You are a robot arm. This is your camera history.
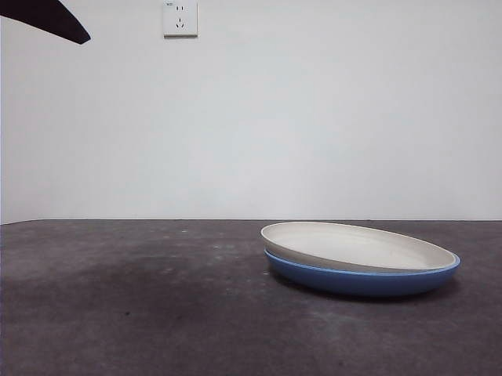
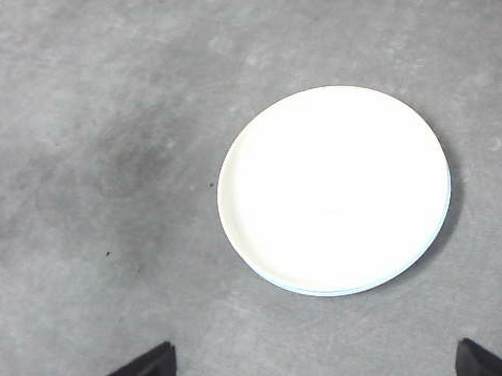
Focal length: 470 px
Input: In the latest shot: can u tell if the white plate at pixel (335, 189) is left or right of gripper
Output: right
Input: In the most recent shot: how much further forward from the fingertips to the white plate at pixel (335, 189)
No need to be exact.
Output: 13 inches
